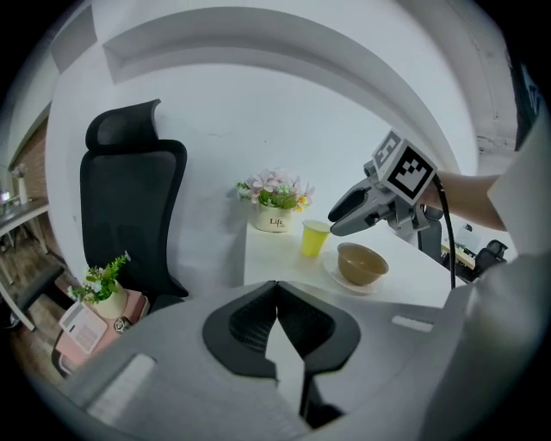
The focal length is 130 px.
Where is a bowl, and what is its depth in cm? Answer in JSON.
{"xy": [370, 267], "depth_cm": 24.9}
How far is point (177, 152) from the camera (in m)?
0.307
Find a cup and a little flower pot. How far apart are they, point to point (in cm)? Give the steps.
Cup: at (316, 232), depth ~ 28.5 cm
Little flower pot: at (270, 220), depth ~ 39.2 cm
Gap across the image ~ 11.0 cm
Depth gap = 39.2 - 28.5 = 10.7 cm
Straight-line distance = sqrt(gap across the image**2 + depth gap**2) = sqrt(11.0**2 + 10.7**2) = 15.3 cm
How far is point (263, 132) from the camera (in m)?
0.401
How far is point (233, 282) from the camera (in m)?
0.591
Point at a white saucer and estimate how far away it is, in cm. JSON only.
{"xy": [330, 257], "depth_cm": 30.4}
